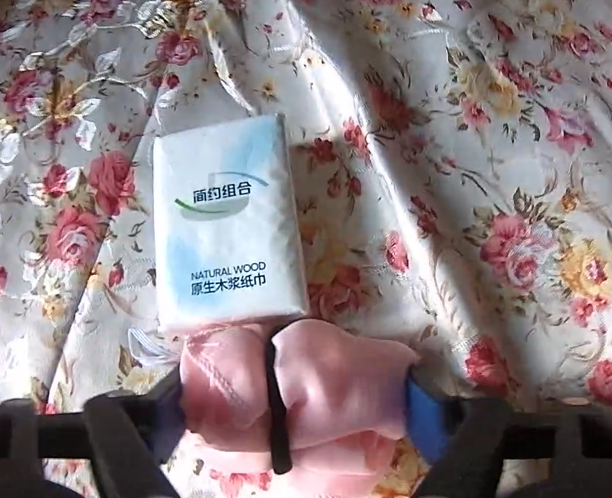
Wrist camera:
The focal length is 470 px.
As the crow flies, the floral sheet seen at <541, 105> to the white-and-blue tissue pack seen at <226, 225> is 147 millimeters.
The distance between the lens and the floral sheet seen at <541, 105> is 187 millimeters.
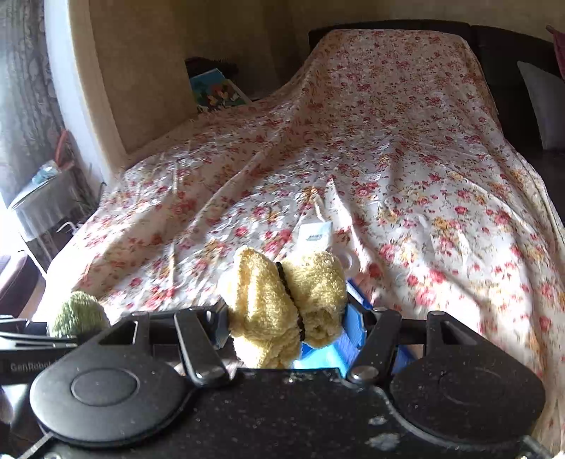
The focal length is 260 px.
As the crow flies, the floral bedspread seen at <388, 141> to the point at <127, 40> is 819 millimeters.
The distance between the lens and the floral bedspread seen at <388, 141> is 593 millimeters.
